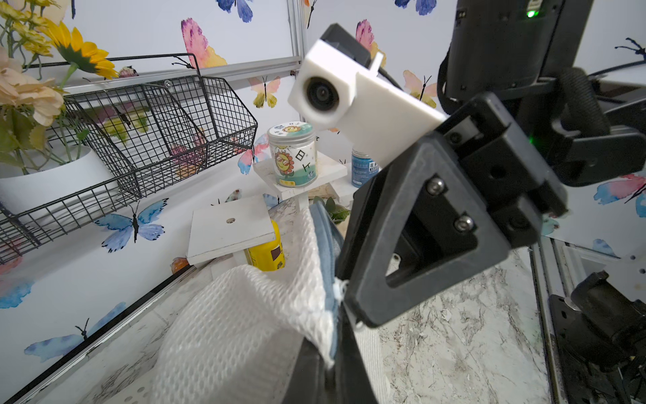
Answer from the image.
[request] Looking at this photo, what's the depth of the spot at (377, 30)?
[reply] 0.599 meters
[request] Could you estimate how far the spot at (155, 109) is from the camera?
[reply] 0.440 meters
[request] distance from camera to the spot at (119, 193)?
[reply] 0.302 meters
